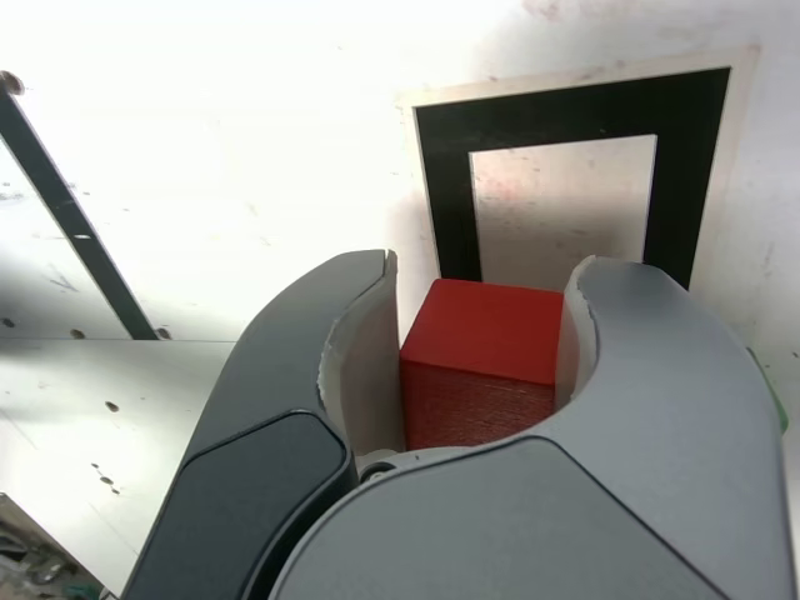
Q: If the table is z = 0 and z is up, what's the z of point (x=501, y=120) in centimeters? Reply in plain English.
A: Point (x=501, y=120) is 0.0cm above the table.
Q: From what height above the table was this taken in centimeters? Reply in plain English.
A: The lens's height over the table is 17.5cm.
